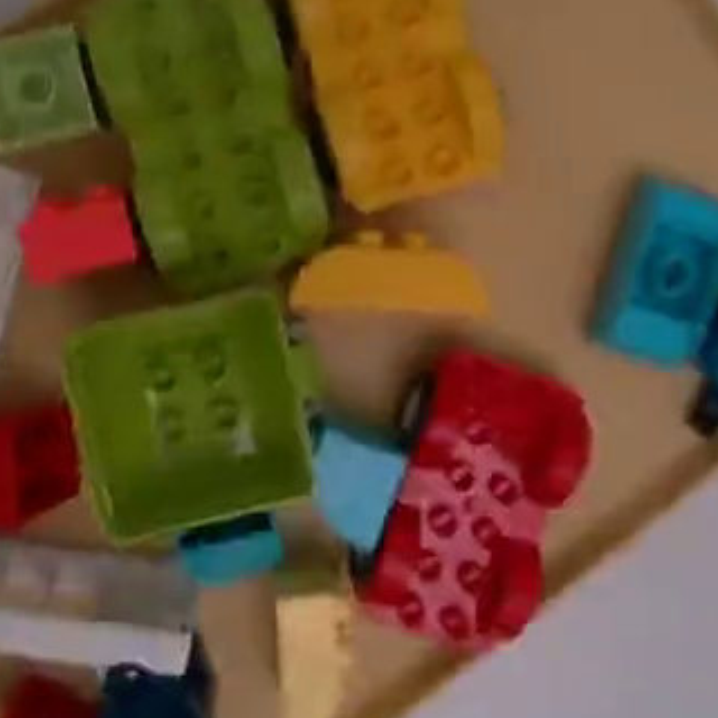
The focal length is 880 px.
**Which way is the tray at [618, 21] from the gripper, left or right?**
Right

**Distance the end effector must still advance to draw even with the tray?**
0.250 m

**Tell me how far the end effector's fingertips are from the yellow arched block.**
0.182 m

